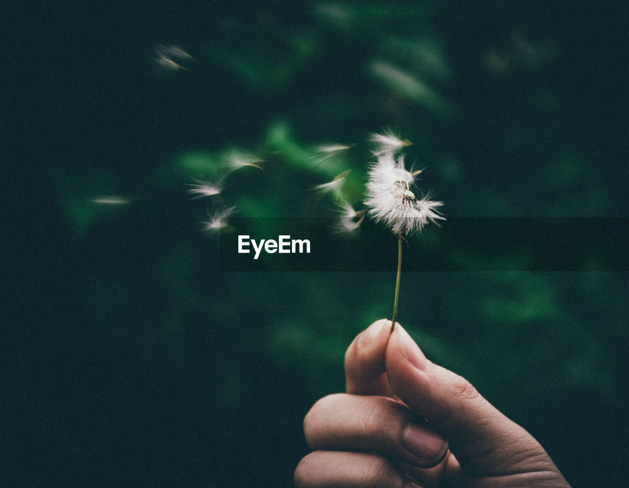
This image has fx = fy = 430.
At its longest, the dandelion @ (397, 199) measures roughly 6.0 cm.
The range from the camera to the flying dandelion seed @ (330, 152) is 15.8 cm.
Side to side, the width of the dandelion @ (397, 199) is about 2.3 cm.
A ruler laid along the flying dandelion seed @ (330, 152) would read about 1.6 cm.
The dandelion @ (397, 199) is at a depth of 12.8 cm.
